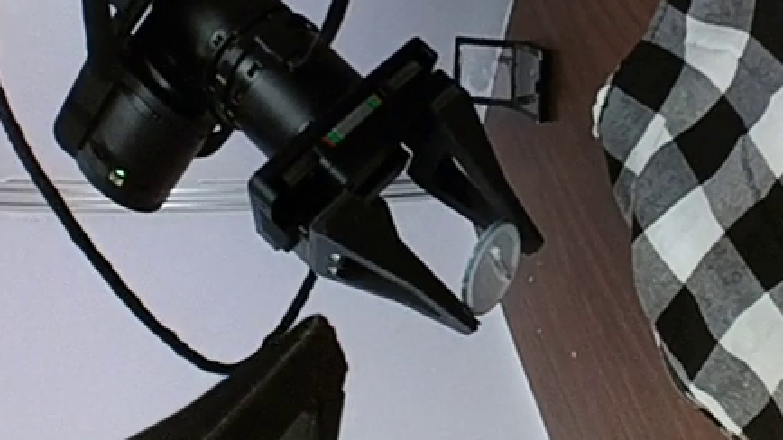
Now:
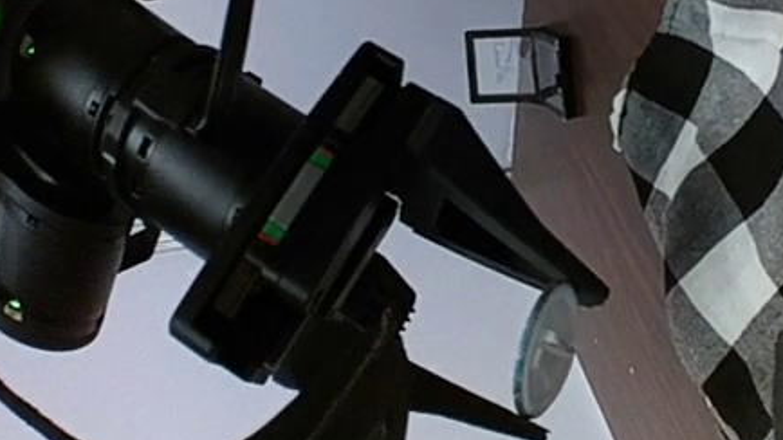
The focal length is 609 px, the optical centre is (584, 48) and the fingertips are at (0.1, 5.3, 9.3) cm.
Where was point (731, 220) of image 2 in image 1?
[689, 184]
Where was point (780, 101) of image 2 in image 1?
[734, 98]
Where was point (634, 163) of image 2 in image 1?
[609, 145]
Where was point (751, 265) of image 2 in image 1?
[704, 216]
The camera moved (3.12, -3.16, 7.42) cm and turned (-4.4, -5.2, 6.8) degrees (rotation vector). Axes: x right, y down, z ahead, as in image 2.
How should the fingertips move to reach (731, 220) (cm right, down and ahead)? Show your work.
In image 1: (689, 184)
Lens distortion: small
Without the rotation = (689, 184) rotated by (4.4, 5.2, -6.8) degrees = (758, 121)
Shift in y = 121 - 220 = -99 px
Pixels from centre = 121 - 48 = 73 px
Depth = (focal length · move down - pixels from centre · move ahead) / shift = (609 · (-3.16) - 73 · 7.42) / (-99) = (-1924.44 - 541.66) / (-99) = -2466.1 / (-99) = 24.9 cm
Right of the camera ≈ 6.3 cm
Down from the camera ≈ 7.4 cm
From the fingertips = (right, down, depth) - fingertips = (6.3, 7.4, 24.9) - (0.1, 5.3, 9.3) = (6.2, 2.1, 15.6) cm
Is that point where the fingertips would close? no
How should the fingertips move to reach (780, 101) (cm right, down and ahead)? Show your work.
In image 1: (734, 98)
Lens distortion: small
Without the rotation = (734, 98) rotated by (4.4, 5.2, -6.8) degrees = (796, 30)
Shift in y = 30 - 101 = -71 px
Pixels from centre = 30 - 48 = -18 px
Depth = (focal length · move down - pixels from centre · move ahead) / shift = (609 · (-3.16) - (-18) · 7.42) / (-71) = (-1924.44 - (-133.56)) / (-71) = -1790.88 / (-71) = 25.2 cm
Right of the camera ≈ 8.4 cm
Down from the camera ≈ 2.3 cm
From the fingertips = (right, down, depth) - fingertips = (8.4, 2.3, 25.2) - (0.1, 5.3, 9.3) = (8.3, -3.0, 15.9) cm
Is that point where the fingertips would close? no
